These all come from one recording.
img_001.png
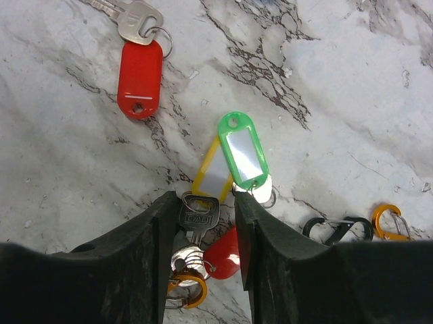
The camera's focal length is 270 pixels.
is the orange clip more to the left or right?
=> right
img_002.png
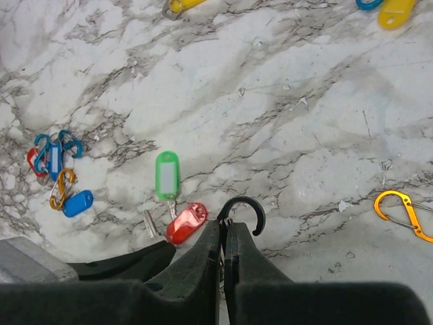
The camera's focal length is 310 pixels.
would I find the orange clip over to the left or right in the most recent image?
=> right
